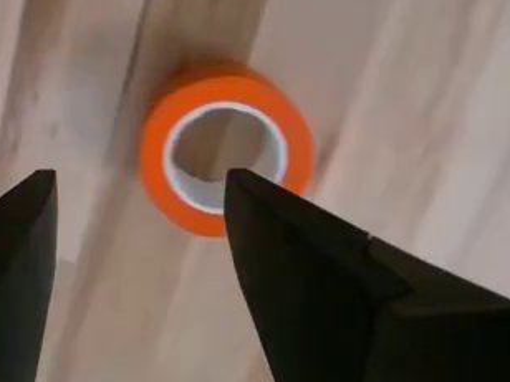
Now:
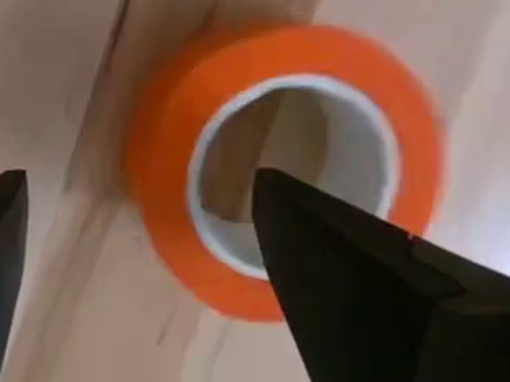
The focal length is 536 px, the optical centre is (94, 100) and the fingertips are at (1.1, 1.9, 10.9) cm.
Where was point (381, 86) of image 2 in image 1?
[277, 113]
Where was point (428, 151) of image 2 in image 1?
[305, 151]
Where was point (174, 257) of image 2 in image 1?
[161, 202]
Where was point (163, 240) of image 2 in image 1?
[155, 194]
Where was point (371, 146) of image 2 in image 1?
[272, 144]
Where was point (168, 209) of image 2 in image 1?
[156, 177]
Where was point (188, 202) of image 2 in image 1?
[167, 172]
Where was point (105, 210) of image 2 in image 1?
[128, 174]
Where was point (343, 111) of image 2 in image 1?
[255, 123]
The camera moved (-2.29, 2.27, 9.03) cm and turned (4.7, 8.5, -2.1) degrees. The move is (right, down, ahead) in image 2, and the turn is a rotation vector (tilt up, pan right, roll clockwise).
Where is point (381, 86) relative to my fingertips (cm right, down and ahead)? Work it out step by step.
Match in image 1: (277, 113)
Lens distortion: small
With the camera's turn undone = (277, 113) rotated by (-4.7, -8.5, 2.1) degrees = (191, 161)
Shift in x = 191 − 381 = -190 px
Pixels from centre = 191 − 94 = 97 px
Depth = (focal length × move right − pixels from centre × move ahead) ÷ shift = (536 × (-2.29) − 97 × 9.03) ÷ (-190) = (-1227.44 − 875.91) ÷ (-190) = -2103.35 ÷ (-190) = 11.1 cm
Right of the camera = (x − centre x) × depth ÷ focal length = (381 − 94) × 11.1 ÷ 536 = 5.9 cm
Down from the camera = (y − centre y) × depth ÷ focal length = (86 − 100) × 11.1 ÷ 536 = -0.3 cm
From the fingertips = (right, down, depth) − fingertips = (5.9, -0.3, 11.1) − (1.1, 1.9, 10.9) = (4.8, -2.2, 0.2) cm
Would the fingertips close on that exact spot? no
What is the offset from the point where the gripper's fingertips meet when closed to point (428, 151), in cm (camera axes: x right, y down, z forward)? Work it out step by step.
Match in image 1: (305, 151)
Lens distortion: small
With the camera's turn undone = (305, 151) rotated by (-4.7, -8.5, 2.1) degrees = (217, 199)
Shift in x = 217 − 428 = -211 px
Pixels from centre = 217 − 94 = 123 px
Depth = (focal length × move right − pixels from centre × move ahead) ÷ shift = (536 × (-2.29) − 123 × 9.03) ÷ (-211) = (-1227.44 − 1110.69) ÷ (-211) = -2338.13 ÷ (-211) = 11.1 cm
Right of the camera = (x − centre x) × depth ÷ focal length = (428 − 94) × 11.1 ÷ 536 = 6.9 cm
Down from the camera = (y − centre y) × depth ÷ focal length = (151 − 100) × 11.1 ÷ 536 = 1.1 cm
From the fingertips = (right, down, depth) − fingertips = (6.9, 1.1, 11.1) − (1.1, 1.9, 10.9) = (5.8, -0.8, 0.2) cm
Would the fingertips close on that exact spot? no
